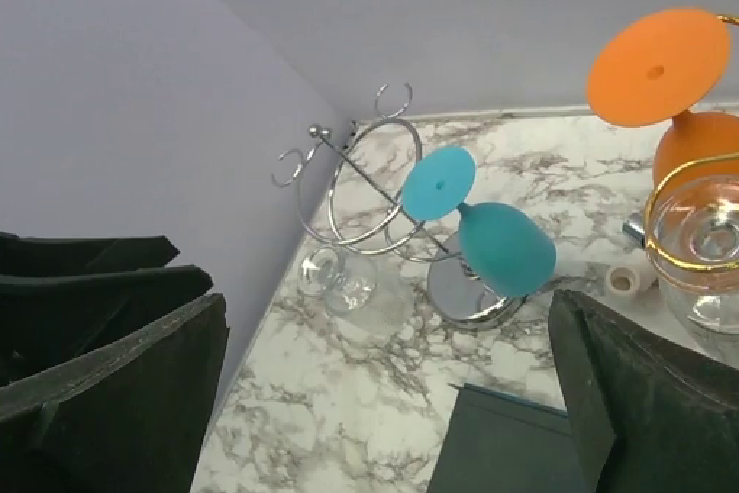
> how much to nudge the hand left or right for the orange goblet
13.9 centimeters right.
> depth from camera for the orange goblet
Around 30.0 centimeters.
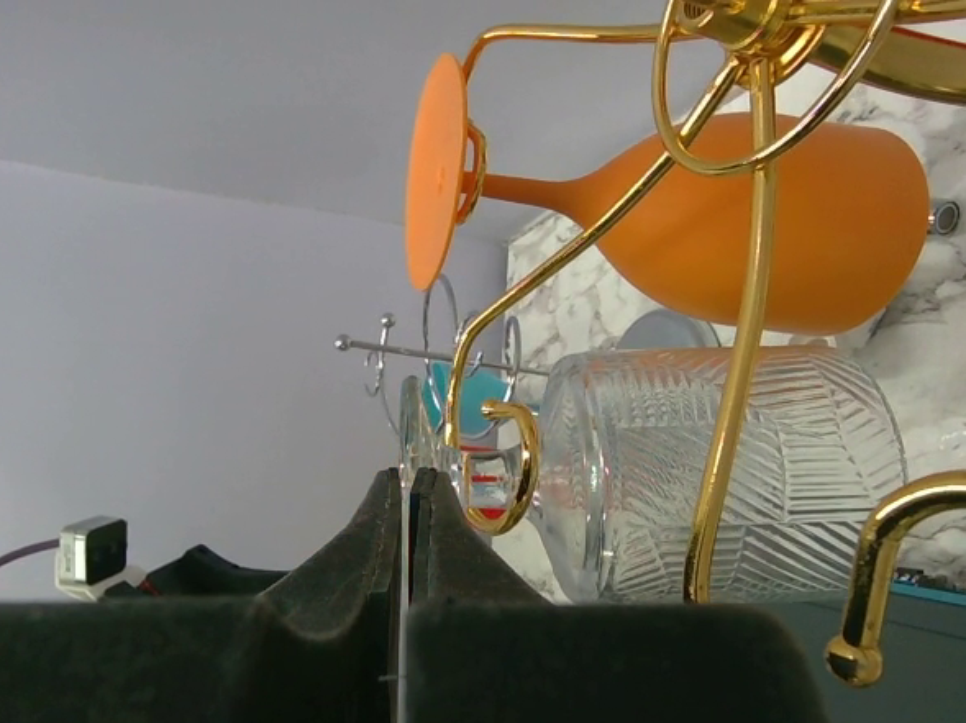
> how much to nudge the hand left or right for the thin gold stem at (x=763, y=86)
6.1 centimeters right.
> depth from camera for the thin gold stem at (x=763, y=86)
Around 11.1 centimeters.
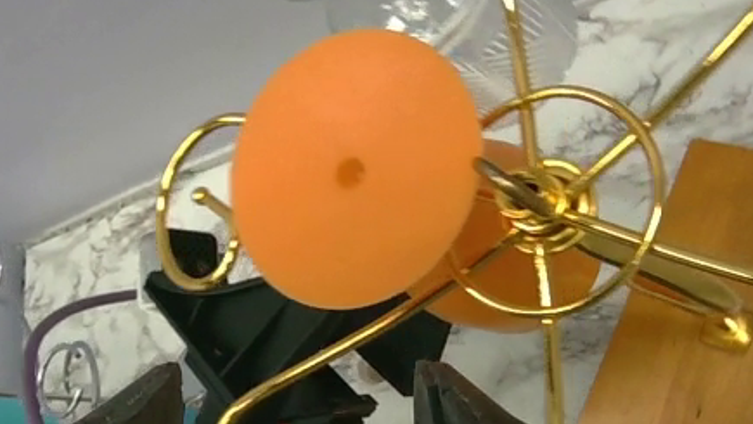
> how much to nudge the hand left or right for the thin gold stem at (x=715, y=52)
8.9 centimeters right.
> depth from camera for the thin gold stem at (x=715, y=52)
Around 14.4 centimeters.
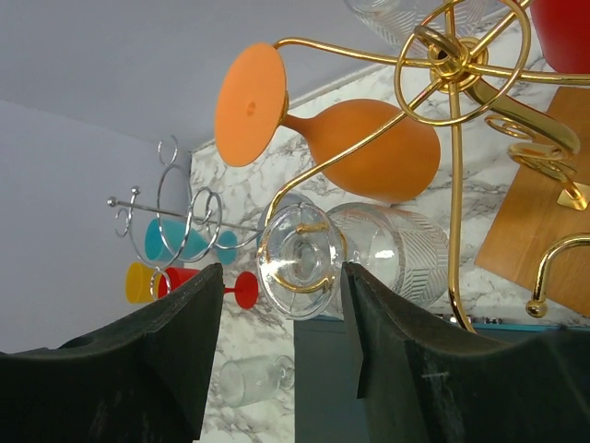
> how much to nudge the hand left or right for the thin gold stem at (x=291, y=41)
0.3 centimeters right.
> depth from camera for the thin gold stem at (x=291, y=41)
Around 20.8 centimeters.
